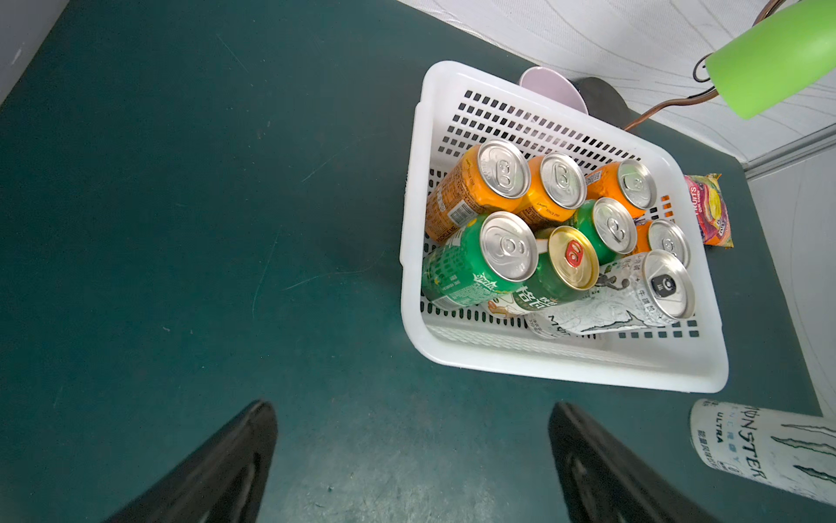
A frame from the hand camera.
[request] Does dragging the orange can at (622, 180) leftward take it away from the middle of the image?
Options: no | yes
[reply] no
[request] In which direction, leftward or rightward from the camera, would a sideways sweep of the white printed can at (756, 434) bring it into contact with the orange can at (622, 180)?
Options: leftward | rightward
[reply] leftward
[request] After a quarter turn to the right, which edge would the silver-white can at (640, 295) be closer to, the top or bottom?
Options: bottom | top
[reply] bottom
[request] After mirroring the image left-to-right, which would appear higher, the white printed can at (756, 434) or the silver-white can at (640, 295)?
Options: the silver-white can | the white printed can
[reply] the silver-white can
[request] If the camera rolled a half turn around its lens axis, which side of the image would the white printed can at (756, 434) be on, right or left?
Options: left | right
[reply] left
